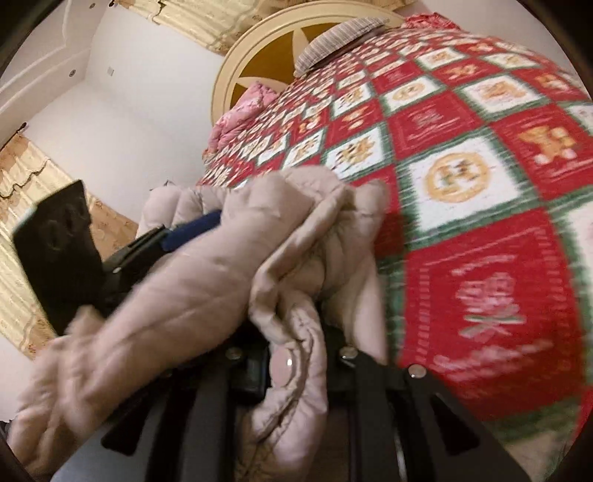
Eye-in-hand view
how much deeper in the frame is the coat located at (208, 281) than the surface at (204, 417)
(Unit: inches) Estimated 1.2 inches.
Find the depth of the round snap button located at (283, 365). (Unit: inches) Approximately 2.8 inches.
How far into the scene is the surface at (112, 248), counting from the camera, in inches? Close to 54.3 inches.
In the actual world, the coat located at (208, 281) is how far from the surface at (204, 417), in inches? About 1.8 inches apart.
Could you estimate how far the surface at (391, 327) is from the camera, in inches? 3.5 inches, roughly.
